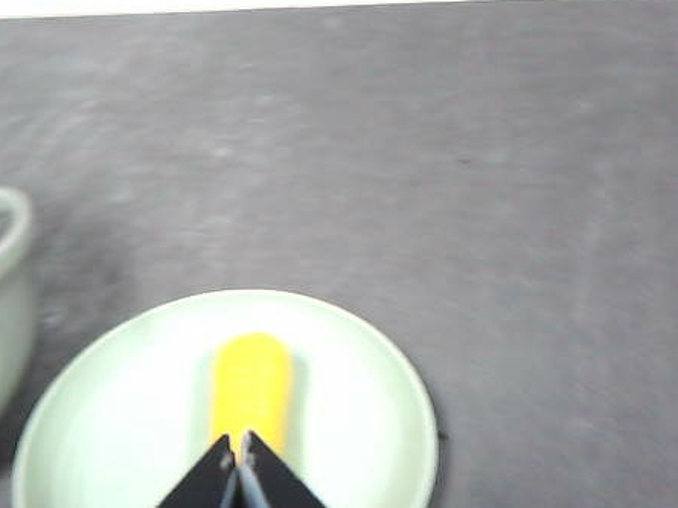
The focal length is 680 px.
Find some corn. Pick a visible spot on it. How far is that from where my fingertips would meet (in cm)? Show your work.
Where the fingertips would meet: pixel (238, 450), depth ≈ 13.4 cm
Corn: pixel (252, 383), depth ≈ 33.5 cm
Ahead = object depth - fingertip depth = 33.5 - 13.4 = 20.1 cm
Right of the fingertips ≈ 0.6 cm
Down from the fingertips ≈ 0.6 cm
Straight-line distance = sqrt(ahead^2 + right^2 + down^2) = sqrt(20.1^2 + 0.6^2 + 0.6^2) = 20.1 cm
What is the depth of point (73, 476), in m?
0.347
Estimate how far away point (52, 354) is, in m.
0.422
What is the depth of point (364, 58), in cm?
63.8
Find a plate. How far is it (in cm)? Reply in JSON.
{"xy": [107, 441], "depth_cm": 36.3}
